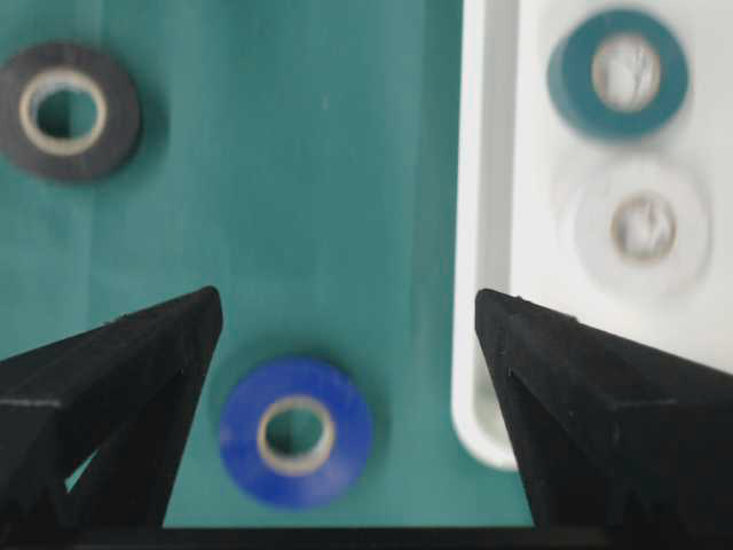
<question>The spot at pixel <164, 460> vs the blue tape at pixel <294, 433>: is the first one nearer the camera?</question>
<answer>Yes</answer>
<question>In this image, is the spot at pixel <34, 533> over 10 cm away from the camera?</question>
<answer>No</answer>
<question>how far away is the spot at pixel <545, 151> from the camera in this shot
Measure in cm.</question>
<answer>Its depth is about 39.5 cm.</answer>
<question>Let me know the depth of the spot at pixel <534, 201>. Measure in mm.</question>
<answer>394 mm or so.</answer>
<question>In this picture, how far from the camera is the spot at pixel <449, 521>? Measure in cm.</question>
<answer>It's about 38.9 cm away.</answer>
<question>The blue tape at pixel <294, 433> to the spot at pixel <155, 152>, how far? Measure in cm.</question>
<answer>About 15.4 cm apart.</answer>
